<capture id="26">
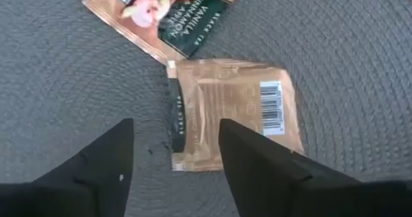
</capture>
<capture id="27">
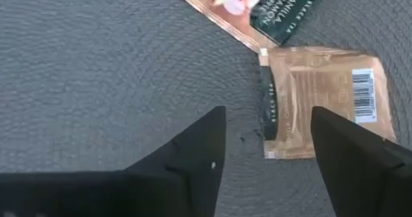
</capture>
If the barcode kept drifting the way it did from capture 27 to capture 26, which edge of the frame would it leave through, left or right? Left.
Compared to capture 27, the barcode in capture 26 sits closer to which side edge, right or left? Left.
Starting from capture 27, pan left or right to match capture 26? Right.
